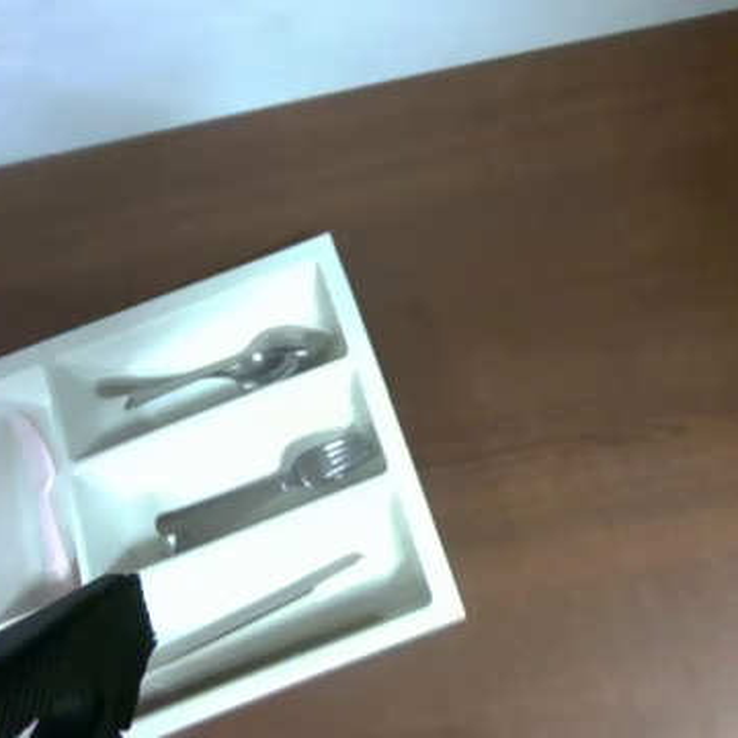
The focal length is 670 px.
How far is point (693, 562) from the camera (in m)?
0.503
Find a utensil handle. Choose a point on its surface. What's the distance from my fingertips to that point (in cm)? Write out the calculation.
Where the fingertips would meet: pixel (458, 610), depth ≈ 9.5 cm
Utensil handle: pixel (189, 525), depth ≈ 53.8 cm
Forward = object depth - fingertip depth = 53.8 - 9.5 = 44.3 cm
Right of the fingertips ≈ -21.9 cm
Down from the fingertips ≈ 9.5 cm
Total distance = √(forward² + right² + down²) = √(44.3² + (-21.9)² + 9.5²) = 50.3 cm
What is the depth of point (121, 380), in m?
0.588
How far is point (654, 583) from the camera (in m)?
0.500
